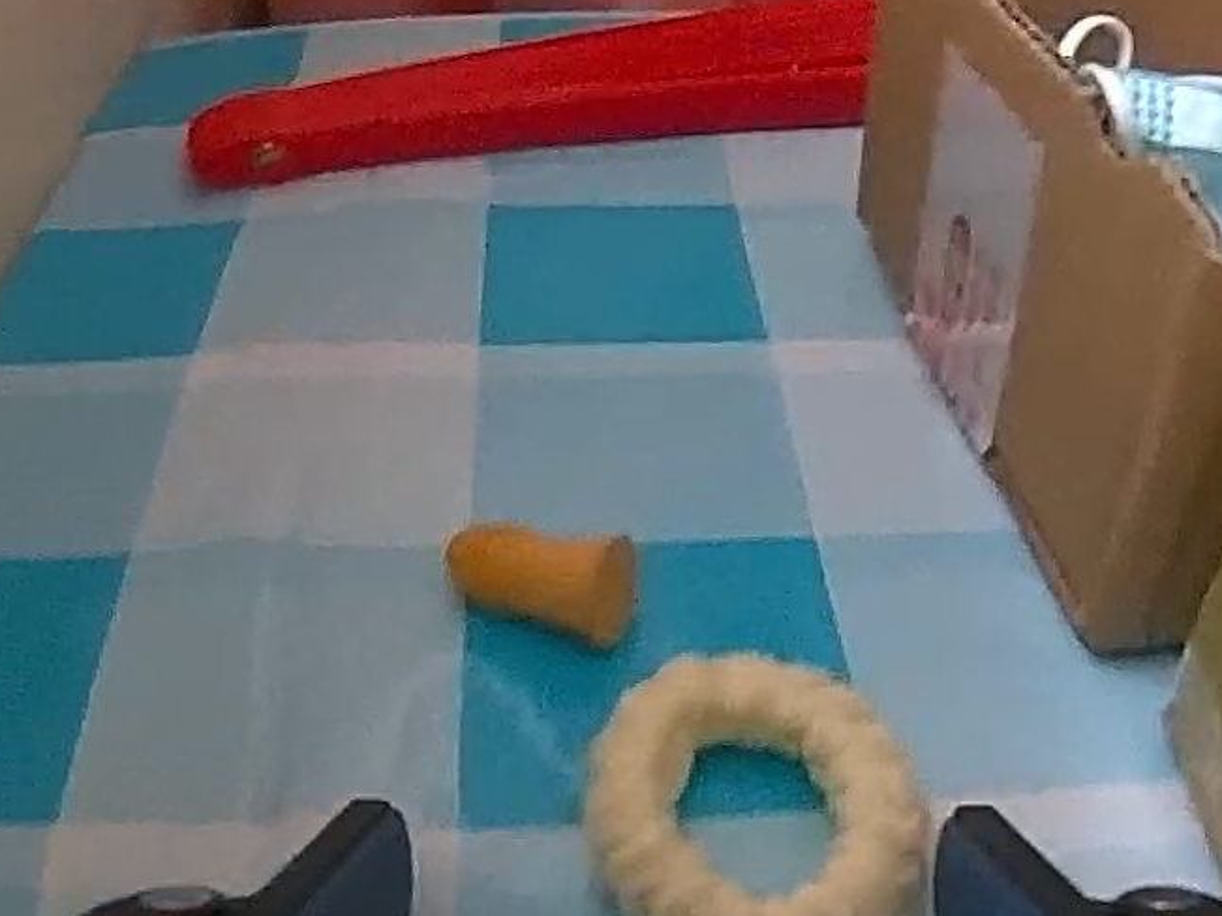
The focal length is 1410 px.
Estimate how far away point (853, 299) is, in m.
0.273
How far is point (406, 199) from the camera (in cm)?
30.2
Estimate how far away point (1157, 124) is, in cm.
18.4
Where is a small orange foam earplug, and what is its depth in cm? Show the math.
Location: (573, 582)
Endpoints: (450, 572), (634, 596)
Apparent size = sqrt((634 - 450)^2 + (596 - 572)^2) = 186 px
True size: about 2.7 cm
Depth = focal length * true size / apparent size = 1410 * 2.7 / 186 = 20.5 cm
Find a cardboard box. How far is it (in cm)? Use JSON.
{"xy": [1115, 363], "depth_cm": 18.1}
